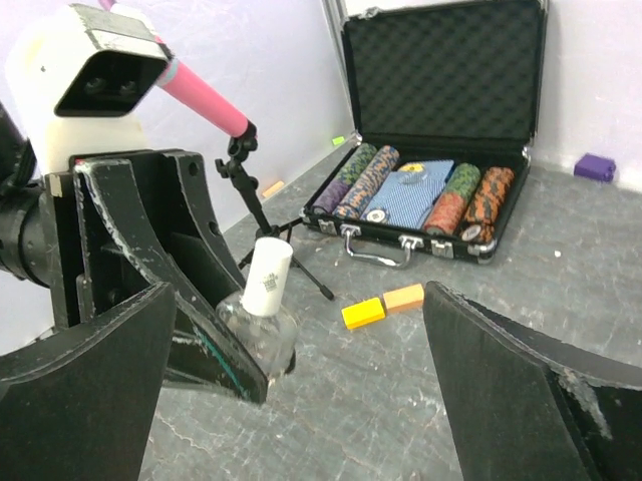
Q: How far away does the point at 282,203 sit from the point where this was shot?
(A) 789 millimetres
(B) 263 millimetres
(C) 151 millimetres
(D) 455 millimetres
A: A
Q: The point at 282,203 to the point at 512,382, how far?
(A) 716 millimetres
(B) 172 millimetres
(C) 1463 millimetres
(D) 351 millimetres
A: A
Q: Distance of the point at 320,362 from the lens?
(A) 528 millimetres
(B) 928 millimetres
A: A
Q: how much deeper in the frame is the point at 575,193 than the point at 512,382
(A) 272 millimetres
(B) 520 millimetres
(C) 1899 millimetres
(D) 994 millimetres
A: B
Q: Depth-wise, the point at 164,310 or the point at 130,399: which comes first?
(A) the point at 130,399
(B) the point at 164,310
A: A
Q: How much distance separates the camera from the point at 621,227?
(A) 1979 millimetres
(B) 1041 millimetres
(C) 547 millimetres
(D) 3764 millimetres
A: C
